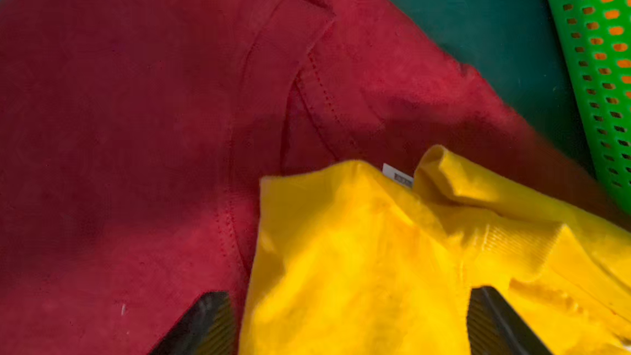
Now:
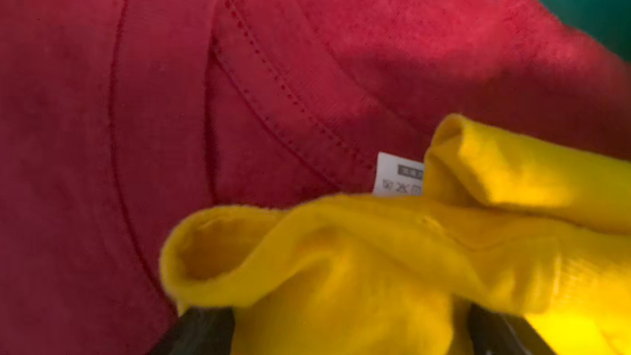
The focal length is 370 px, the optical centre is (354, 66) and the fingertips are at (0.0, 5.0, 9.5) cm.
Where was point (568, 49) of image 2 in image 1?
[504, 119]
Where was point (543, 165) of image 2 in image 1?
[486, 178]
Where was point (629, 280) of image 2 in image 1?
[523, 240]
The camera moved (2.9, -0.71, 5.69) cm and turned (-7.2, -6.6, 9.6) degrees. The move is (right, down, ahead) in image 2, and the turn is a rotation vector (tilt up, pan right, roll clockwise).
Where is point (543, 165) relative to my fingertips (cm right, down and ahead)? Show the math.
Match in image 1: (486, 178)
Lens distortion: small, but non-square pixels can throw off triangulation
Depth ≈ 8.3 cm
Right of the camera = (x - centre x) · depth / focal length = (543 - 354) · 8.3 / 370 = 4.2 cm
Down from the camera = (y - centre y) · depth / focal length = (165 - 66) · 8.3 / 370 = 2.2 cm
From the fingertips = (right, down, depth) - fingertips = (4.2, 2.2, 8.3) - (0.0, 5.0, 9.5) = (4.2, -2.8, -1.2) cm
Between the fingers? no
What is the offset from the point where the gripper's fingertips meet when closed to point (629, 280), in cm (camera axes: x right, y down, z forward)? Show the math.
Match in image 1: (523, 240)
Lens distortion: small
With the camera's turn undone = (523, 240) rotated by (7.2, 6.6, -9.6) degrees = (592, 161)
Parallax in y = 161 - 280 = -119 px
Pixels from centre = 161 - 66 = 95 px
Depth = (focal length · move down - pixels from centre · move ahead) / parallax = (370 · (-0.71) - 95 · 5.69) / (-119) = (-262.7 - 540.55) / (-119) = -803.25 / (-119) = 6.8 cm
Right of the camera ≈ 5.0 cm
Down from the camera ≈ 3.7 cm
From the fingertips = (right, down, depth) - fingertips = (5.0, 3.7, 6.8) - (0.0, 5.0, 9.5) = (5.0, -1.3, -2.7) cm
Between the fingers? no
